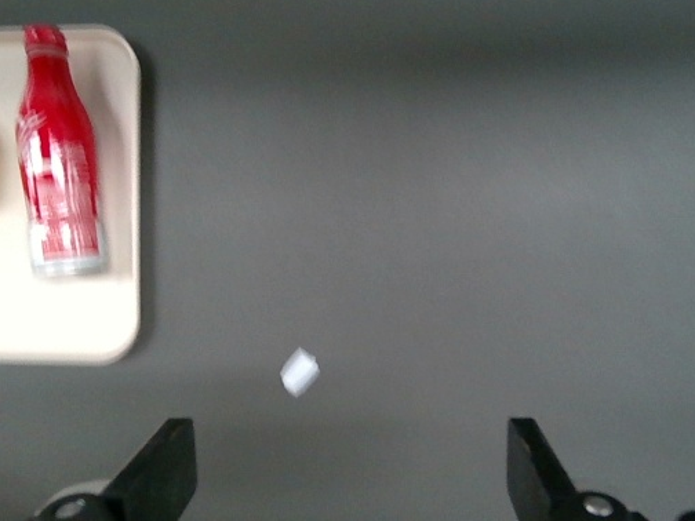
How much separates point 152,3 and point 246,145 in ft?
0.47

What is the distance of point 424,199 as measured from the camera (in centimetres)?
42.0

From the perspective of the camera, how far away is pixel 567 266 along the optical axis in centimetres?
41.1

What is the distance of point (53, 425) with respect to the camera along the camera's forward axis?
1.502 ft

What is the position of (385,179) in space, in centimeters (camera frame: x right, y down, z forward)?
(3.1, -6.5, 42.3)

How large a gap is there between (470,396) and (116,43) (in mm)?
408

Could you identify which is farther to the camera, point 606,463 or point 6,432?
point 6,432

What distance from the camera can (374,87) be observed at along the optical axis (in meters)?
0.42

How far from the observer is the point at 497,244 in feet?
1.36

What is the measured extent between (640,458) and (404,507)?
0.631ft

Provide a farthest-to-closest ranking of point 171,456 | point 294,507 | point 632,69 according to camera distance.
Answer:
1. point 294,507
2. point 632,69
3. point 171,456

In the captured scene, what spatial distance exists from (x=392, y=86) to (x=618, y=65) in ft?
0.59

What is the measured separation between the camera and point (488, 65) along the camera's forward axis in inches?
16.19

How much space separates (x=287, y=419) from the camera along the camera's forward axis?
435 mm

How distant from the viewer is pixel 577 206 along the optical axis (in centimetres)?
40.8

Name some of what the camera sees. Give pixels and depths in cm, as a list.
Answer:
- tray (14, 314): 45.8 cm

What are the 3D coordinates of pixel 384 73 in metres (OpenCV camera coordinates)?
(0.029, -0.150, 0.420)

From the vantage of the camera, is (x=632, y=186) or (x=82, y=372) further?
(x=82, y=372)
